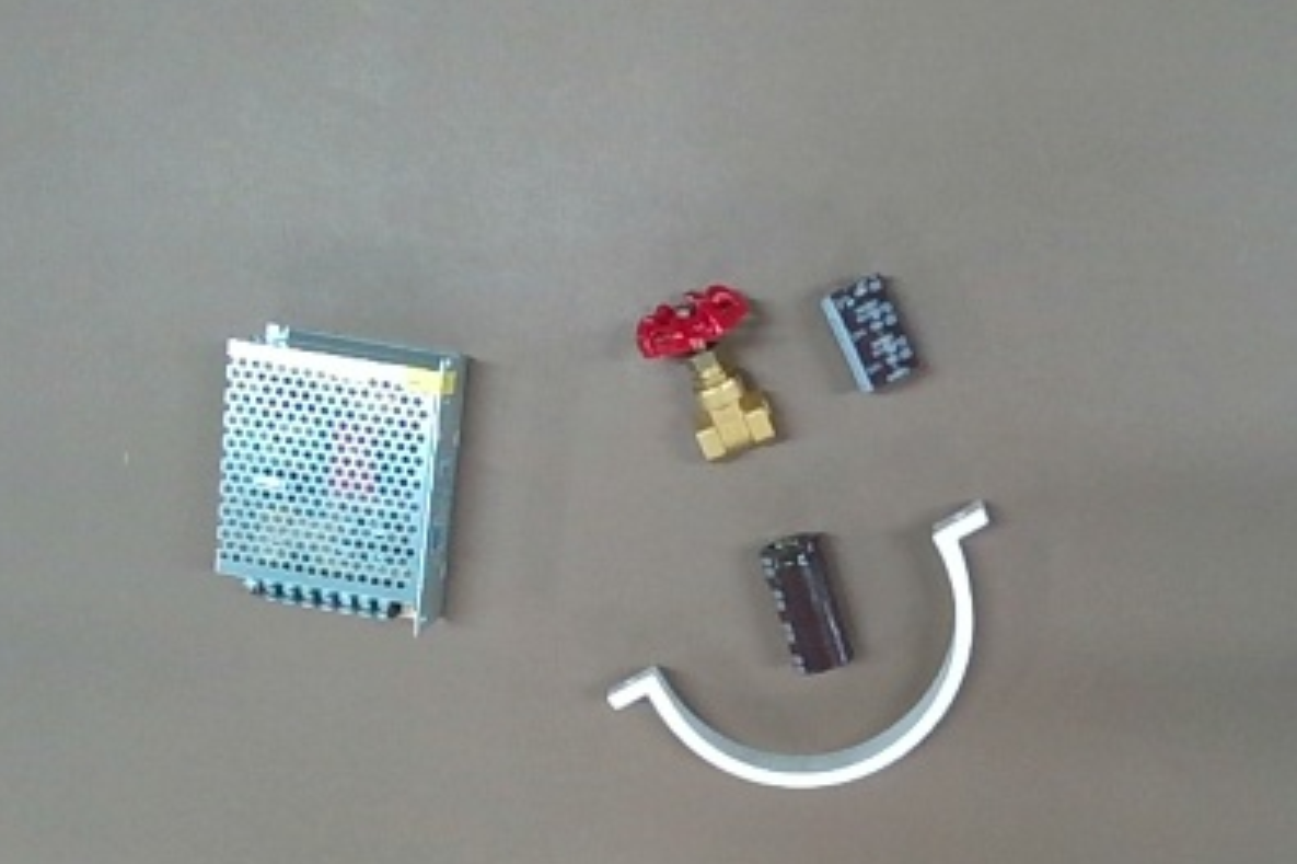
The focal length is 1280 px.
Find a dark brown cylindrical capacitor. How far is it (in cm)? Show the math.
Location: (792, 563)
Opposite edges: (787, 535), (823, 672)
Size in pixels = √((823 − 787)² + (672 − 535)²) = 142 px
Real size ≈ 6.6 cm
Distance = focal length × real size ÷ size in pixels = 1280 × 6.6 ÷ 142 = 59.5 cm
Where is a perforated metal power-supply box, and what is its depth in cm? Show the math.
Location: (339, 428)
Opposite edges: (322, 606), (349, 338)
Size in pixels = √((349 − 322)² + (606 − 338)²) = 269 px
Real size ≈ 12.5 cm
Distance = focal length × real size ÷ size in pixels = 1280 × 12.5 ÷ 269 = 59.5 cm
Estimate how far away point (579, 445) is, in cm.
60.8
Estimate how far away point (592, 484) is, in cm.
61.1
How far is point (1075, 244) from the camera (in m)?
0.576
